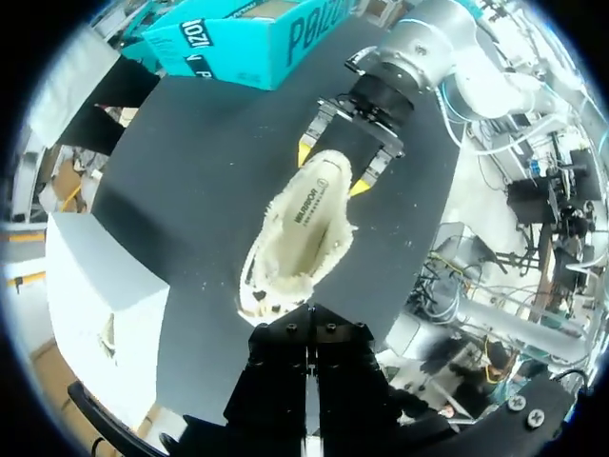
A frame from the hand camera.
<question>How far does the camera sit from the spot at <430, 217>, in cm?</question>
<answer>34 cm.</answer>
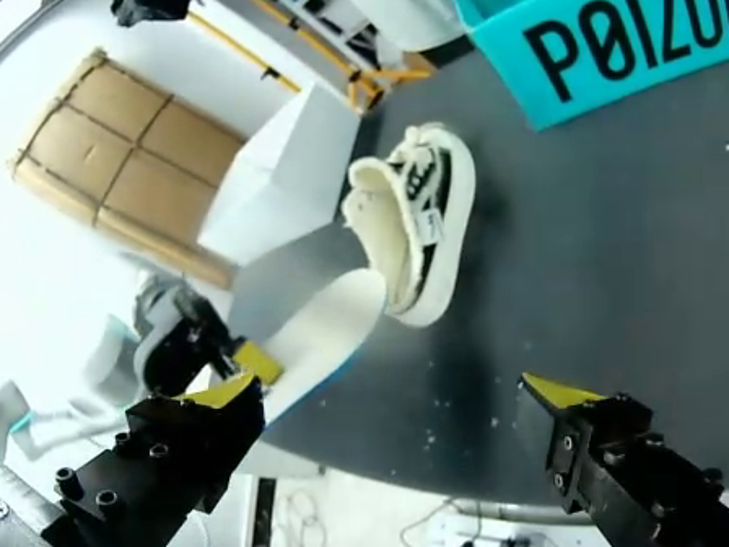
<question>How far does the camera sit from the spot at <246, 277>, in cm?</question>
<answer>82 cm.</answer>
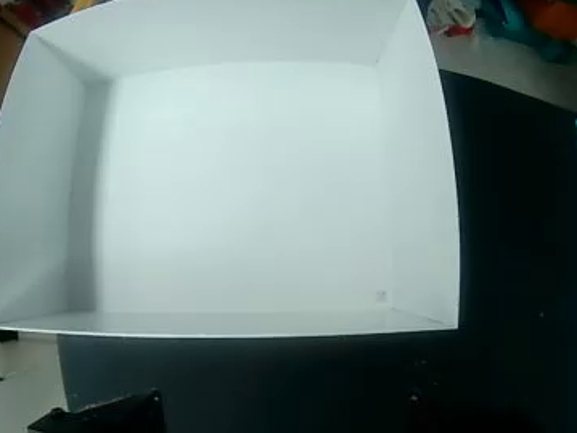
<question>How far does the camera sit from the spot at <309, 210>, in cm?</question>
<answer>35 cm.</answer>
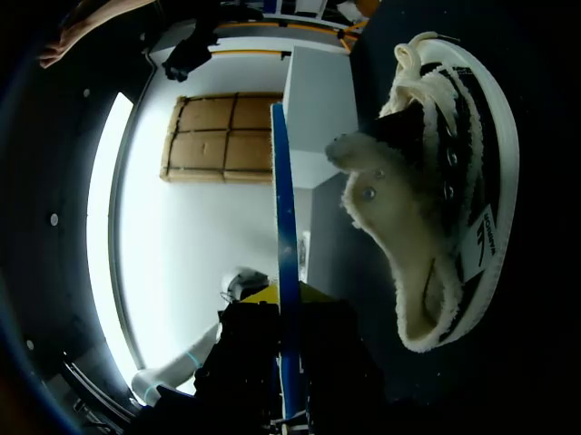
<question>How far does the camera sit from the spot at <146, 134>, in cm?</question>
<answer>144 cm.</answer>
